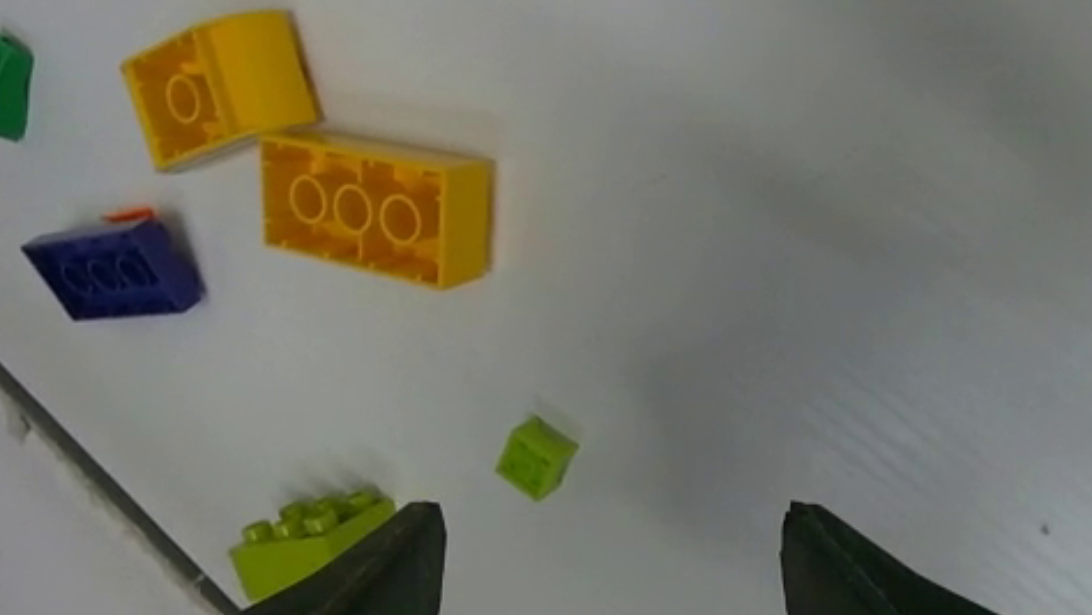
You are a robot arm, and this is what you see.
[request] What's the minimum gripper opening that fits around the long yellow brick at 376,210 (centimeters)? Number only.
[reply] 3.5
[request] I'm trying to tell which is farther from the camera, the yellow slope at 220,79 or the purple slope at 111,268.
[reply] purple slope
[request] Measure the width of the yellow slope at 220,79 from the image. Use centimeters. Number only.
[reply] 3.3
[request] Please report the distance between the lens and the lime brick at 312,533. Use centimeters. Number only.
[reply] 28.1
